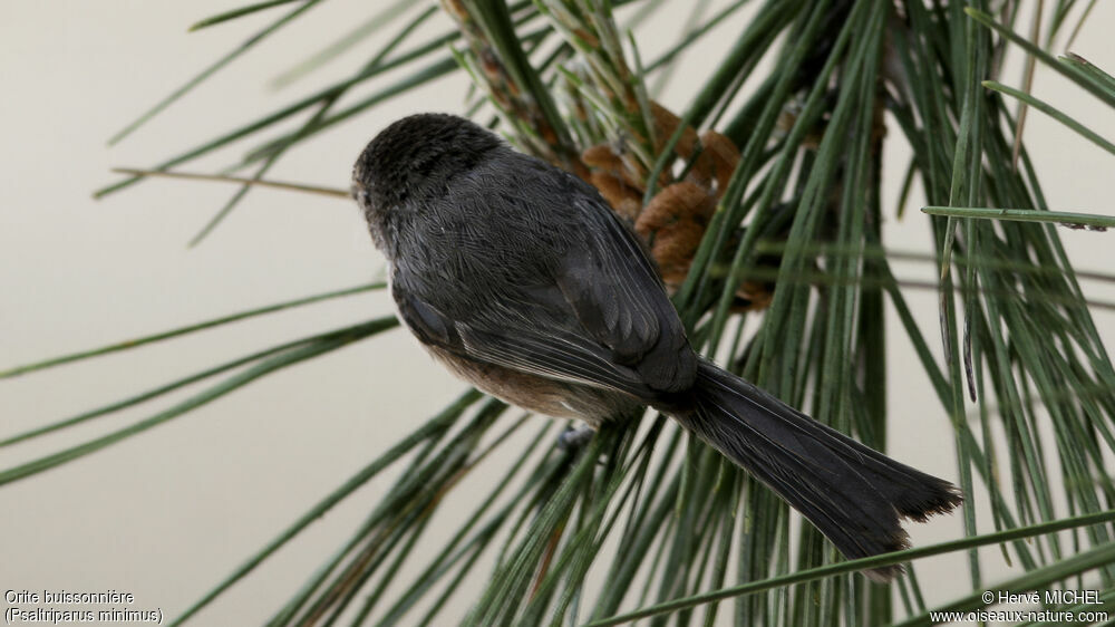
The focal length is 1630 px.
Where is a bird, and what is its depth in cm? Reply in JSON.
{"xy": [597, 322], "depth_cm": 23.0}
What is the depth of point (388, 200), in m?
0.269
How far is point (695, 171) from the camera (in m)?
0.220
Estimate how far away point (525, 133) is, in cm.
22.9
